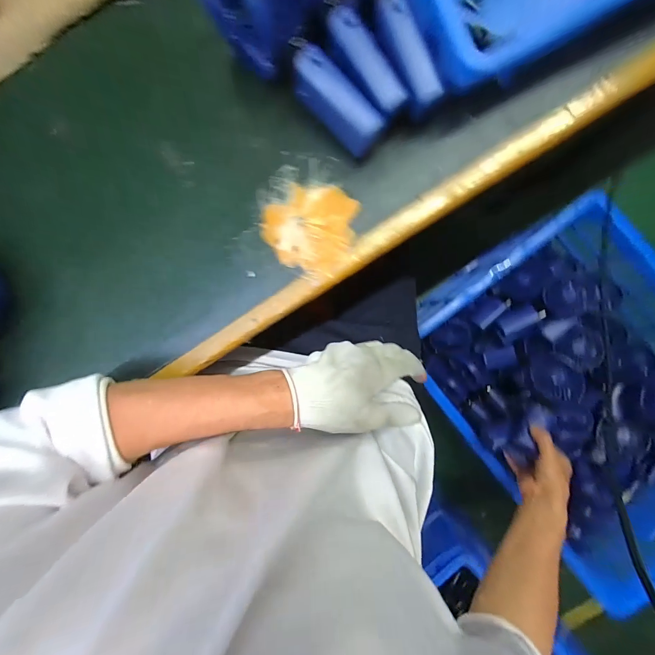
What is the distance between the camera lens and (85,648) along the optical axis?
5.07 inches

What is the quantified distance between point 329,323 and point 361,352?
17.6 cm

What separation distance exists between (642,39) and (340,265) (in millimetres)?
312

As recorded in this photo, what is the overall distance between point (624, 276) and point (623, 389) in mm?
233

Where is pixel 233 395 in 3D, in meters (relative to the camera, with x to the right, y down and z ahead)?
(-0.077, 0.056, 0.271)

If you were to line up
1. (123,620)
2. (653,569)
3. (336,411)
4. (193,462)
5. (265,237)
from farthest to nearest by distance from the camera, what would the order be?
(653,569)
(265,237)
(336,411)
(193,462)
(123,620)

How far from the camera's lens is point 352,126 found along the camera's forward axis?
27.3 cm

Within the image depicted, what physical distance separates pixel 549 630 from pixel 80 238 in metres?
0.666

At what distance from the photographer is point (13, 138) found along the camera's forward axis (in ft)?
1.092

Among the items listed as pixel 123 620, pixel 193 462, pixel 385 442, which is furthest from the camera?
pixel 385 442

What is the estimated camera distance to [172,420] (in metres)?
0.260

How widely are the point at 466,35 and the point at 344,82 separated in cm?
9.1

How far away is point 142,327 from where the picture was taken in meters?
0.351

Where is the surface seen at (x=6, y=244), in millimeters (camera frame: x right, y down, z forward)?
(-335, -87, 344)

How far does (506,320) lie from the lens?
0.721 m

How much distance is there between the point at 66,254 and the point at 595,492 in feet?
3.200

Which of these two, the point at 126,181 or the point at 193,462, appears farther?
the point at 126,181

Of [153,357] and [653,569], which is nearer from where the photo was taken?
[153,357]

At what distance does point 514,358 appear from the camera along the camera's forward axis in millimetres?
731

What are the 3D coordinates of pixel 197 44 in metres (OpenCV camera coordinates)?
(-0.117, -0.254, 0.297)

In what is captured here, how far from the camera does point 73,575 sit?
15.4cm

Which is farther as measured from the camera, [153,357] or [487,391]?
[487,391]

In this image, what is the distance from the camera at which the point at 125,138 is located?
31.7 centimetres
